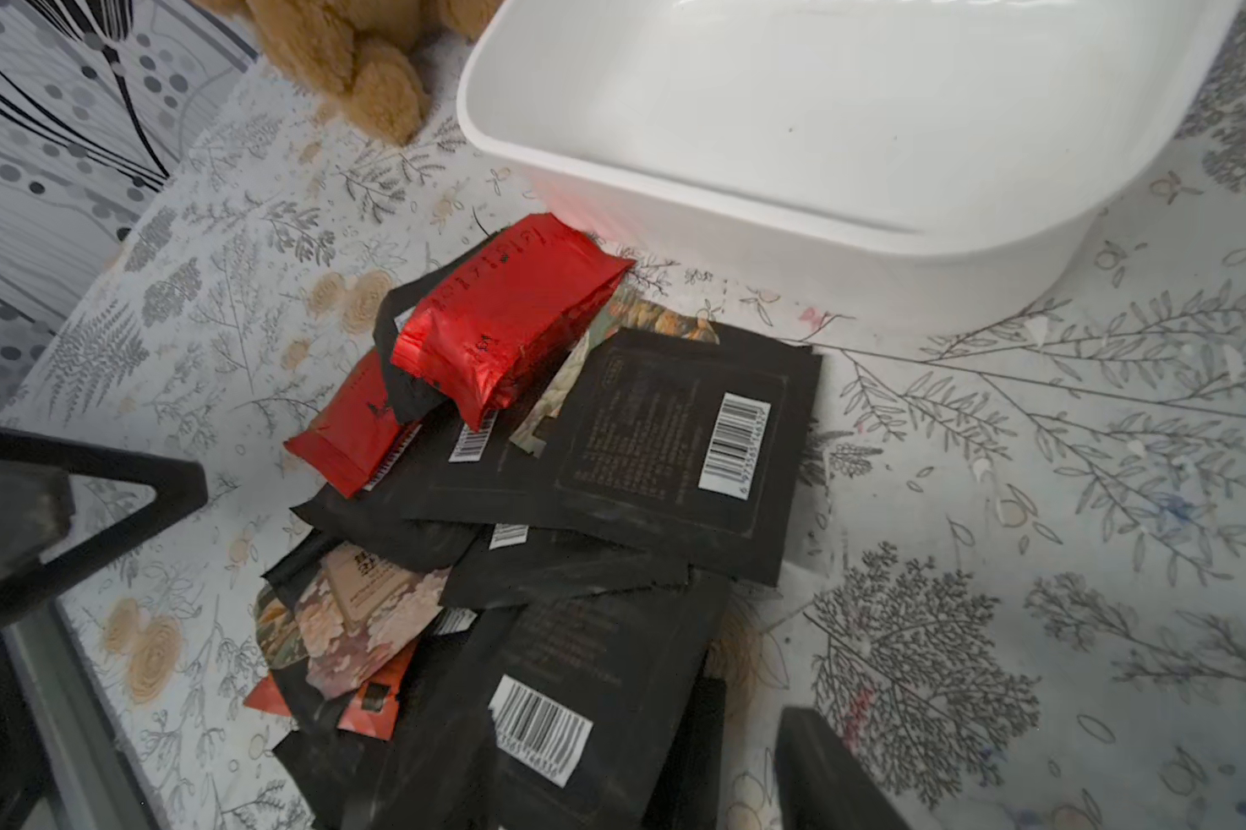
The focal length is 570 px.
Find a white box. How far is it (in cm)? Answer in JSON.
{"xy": [843, 84], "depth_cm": 23.9}
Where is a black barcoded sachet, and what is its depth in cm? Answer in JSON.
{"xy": [587, 700], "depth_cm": 15.9}
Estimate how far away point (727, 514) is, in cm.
17.9
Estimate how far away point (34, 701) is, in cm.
30.9
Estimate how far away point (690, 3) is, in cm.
29.1
